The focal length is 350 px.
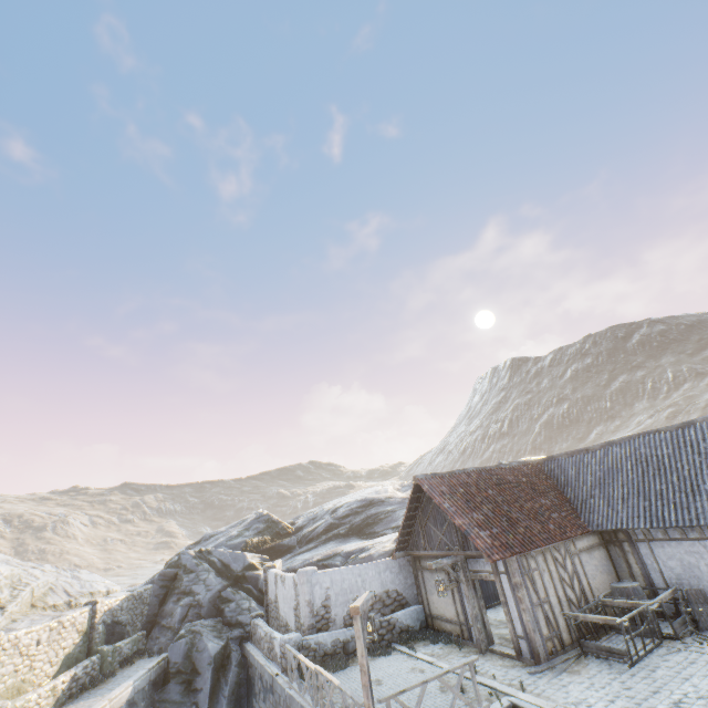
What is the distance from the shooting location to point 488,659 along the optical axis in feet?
38.1

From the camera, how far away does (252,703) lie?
15.6 m

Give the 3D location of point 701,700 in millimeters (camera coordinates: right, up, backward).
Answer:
(7751, -7727, -7887)

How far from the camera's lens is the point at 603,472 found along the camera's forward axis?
14.8 meters

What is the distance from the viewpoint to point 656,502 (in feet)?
40.5

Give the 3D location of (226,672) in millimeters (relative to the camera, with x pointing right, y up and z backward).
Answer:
(-6158, -15330, -17062)

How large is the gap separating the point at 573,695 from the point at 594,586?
4932 millimetres

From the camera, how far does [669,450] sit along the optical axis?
43.1ft

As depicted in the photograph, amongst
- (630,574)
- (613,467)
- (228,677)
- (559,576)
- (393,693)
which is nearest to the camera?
(393,693)

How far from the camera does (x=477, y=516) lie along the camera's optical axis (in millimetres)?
13078

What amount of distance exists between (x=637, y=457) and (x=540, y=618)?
290 inches

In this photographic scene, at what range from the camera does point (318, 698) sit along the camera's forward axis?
33.5 ft

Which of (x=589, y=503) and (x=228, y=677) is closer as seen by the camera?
(x=589, y=503)

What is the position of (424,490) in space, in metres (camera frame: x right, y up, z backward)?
(3.01, -5.86, -15.18)

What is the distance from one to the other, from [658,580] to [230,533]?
86.1 ft

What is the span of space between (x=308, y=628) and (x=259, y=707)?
4360 millimetres

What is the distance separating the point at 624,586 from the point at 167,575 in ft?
78.1

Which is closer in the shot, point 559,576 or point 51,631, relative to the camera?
point 559,576

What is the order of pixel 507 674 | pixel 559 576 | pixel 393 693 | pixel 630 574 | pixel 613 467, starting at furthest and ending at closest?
pixel 613 467 > pixel 630 574 > pixel 559 576 > pixel 507 674 > pixel 393 693

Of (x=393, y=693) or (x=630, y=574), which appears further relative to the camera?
(x=630, y=574)

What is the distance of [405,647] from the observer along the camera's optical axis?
538 inches

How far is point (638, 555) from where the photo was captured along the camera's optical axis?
42.5 ft

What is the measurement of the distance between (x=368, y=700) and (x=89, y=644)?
1756 centimetres
